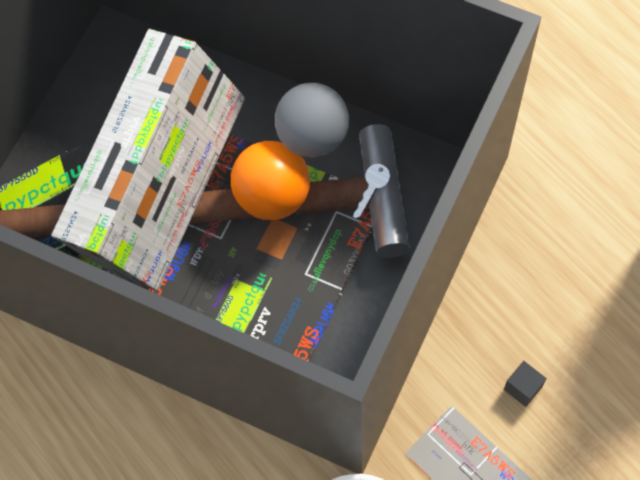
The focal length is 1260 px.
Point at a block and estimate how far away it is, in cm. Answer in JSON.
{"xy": [524, 383], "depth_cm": 96.6}
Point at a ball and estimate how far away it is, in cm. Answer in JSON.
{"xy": [311, 120], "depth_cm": 93.3}
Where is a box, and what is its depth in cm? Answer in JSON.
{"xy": [150, 161], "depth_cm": 90.0}
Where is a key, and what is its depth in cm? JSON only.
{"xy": [374, 183], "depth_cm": 101.0}
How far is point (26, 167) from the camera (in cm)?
107.7
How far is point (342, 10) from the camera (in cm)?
95.7
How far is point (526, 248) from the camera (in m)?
1.04
